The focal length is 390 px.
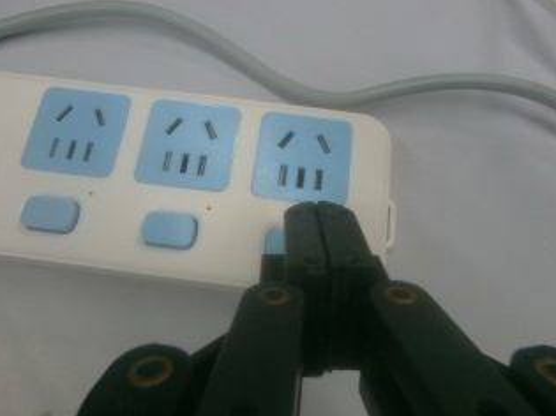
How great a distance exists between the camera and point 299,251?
8.6cm

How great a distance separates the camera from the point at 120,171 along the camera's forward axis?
139mm

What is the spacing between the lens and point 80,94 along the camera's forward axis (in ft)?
0.484

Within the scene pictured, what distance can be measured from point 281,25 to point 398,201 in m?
0.106

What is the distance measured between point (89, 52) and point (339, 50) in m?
0.123

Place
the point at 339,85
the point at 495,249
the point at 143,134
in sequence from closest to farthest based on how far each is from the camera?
the point at 143,134
the point at 495,249
the point at 339,85

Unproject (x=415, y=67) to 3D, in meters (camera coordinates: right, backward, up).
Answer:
(0.068, -0.189, 0.070)

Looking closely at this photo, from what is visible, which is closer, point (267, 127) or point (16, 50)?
point (267, 127)

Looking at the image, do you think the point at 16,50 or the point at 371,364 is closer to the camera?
the point at 371,364

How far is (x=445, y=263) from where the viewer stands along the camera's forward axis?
6.37 inches

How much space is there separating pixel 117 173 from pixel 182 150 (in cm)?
2.5

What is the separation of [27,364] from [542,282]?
0.692 feet

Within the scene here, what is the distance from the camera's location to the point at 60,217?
132 millimetres

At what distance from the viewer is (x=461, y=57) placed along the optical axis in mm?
191

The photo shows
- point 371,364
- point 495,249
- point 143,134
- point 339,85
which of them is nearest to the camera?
point 371,364

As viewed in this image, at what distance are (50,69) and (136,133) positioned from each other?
0.080m

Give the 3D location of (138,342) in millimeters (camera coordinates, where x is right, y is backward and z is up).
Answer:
(-55, -151, -53)

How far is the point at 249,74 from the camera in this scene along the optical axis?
7.23 inches

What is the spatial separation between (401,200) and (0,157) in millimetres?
159

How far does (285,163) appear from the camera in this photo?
0.463 ft

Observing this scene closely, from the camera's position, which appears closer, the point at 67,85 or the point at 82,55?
the point at 67,85

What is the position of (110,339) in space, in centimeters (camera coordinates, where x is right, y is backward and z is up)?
(-6.6, -15.1, -5.2)

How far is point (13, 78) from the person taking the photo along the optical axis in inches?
5.85
